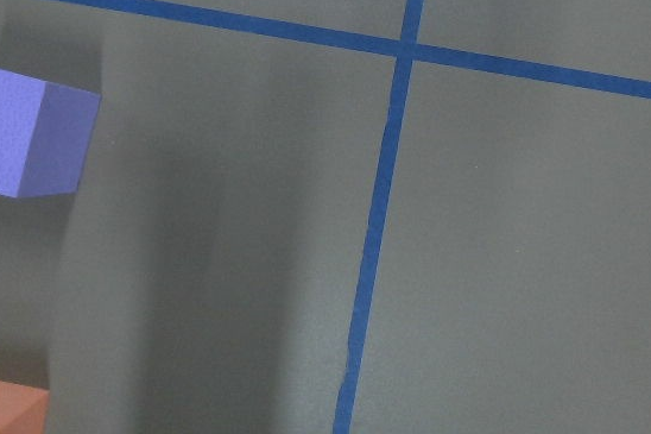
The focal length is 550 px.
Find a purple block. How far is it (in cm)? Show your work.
Position in the image: (29, 125)
Edge pixels: (4, 194), (33, 78)
Size in the image = sqrt((33 - 4)**2 + (194 - 78)**2) = 120 px
Physical size ~ 5.9 cm
Distance from the camera = focal length * physical size / size in the image = 550 * 5.9 / 120 = 27.0 cm
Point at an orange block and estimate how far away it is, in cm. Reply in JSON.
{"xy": [0, 407], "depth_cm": 30.2}
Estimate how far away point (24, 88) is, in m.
0.272
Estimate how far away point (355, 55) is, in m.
0.333
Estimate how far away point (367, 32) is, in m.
0.333
